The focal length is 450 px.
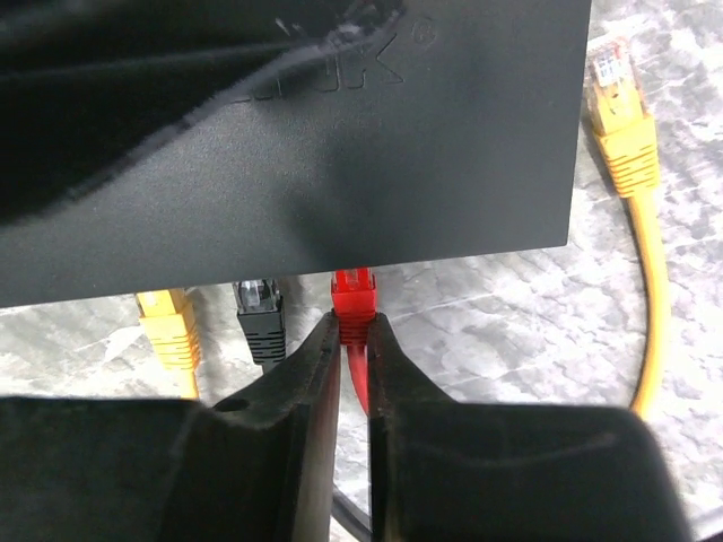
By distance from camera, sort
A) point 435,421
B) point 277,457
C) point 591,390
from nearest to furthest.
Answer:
point 435,421 → point 277,457 → point 591,390

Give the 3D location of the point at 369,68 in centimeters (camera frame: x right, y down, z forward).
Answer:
(0.0, -4.3, 9.5)

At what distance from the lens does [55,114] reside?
9.9 cm

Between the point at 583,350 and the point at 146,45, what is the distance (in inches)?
6.46

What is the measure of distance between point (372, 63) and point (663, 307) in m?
0.132

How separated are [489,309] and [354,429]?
72mm

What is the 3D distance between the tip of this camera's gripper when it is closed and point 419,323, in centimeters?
2.3

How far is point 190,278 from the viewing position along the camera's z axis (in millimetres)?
118

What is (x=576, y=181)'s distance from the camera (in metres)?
0.135

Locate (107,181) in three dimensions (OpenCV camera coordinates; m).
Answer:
(-0.063, -0.021, 0.106)

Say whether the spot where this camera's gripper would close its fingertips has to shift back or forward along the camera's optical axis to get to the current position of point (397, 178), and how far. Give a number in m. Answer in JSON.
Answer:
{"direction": "back", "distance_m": 0.042}

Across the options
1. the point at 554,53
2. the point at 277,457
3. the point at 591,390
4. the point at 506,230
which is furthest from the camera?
the point at 591,390

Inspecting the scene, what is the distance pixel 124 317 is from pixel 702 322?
8.05 inches

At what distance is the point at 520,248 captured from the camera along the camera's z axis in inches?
4.72

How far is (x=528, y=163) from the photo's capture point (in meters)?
0.107

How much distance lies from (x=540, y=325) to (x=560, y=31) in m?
0.098

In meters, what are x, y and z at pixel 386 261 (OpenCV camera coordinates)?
(0.004, -0.002, 0.118)

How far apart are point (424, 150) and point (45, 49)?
84mm

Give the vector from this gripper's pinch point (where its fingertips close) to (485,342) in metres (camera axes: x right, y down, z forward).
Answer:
(0.047, 0.008, 0.011)

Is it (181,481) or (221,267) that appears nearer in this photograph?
(181,481)

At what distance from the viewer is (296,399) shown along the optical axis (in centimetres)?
8.2

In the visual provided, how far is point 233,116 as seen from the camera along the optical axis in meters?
0.100

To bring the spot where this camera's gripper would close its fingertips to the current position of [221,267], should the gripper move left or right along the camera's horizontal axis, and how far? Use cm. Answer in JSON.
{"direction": "left", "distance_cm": 3.4}

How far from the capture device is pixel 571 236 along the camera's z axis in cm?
14.3

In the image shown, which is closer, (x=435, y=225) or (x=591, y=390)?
(x=435, y=225)

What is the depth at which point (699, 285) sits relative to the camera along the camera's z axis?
0.502ft

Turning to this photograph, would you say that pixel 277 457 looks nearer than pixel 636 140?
Yes
